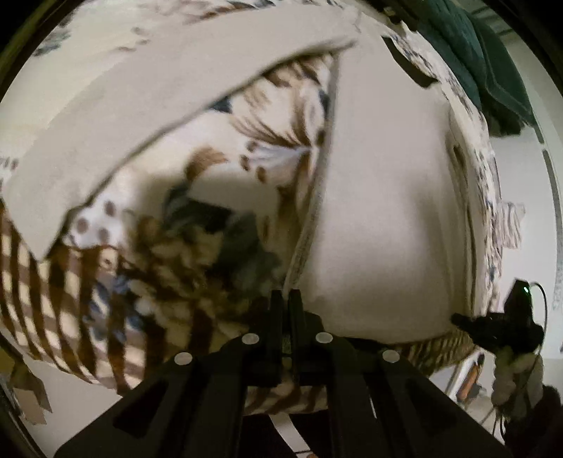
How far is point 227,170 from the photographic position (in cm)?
13.4

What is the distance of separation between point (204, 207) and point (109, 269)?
77mm

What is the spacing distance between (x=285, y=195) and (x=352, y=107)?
0.390ft

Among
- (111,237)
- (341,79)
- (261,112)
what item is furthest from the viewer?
(341,79)

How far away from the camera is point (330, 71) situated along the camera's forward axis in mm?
174

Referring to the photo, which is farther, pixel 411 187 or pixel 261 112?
pixel 411 187

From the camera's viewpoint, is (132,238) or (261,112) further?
(261,112)

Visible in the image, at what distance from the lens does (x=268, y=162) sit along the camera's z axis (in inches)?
5.70

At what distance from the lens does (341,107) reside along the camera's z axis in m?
0.169

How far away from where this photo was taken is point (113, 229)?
0.106m

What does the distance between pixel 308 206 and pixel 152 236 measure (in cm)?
10.8

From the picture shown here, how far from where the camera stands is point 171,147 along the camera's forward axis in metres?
0.119

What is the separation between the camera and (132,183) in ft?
0.360

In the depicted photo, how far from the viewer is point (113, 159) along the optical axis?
10.0 cm

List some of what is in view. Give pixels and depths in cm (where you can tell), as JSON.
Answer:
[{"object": "cream-white garment", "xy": [387, 197], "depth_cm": 17.6}, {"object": "patterned blanket", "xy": [63, 289]}]

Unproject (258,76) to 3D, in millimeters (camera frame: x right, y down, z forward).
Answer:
(-21, -136, 142)

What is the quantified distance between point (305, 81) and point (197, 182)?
5.44 inches

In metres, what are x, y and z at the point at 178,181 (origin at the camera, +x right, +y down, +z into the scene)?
(-0.066, -0.036, 0.121)
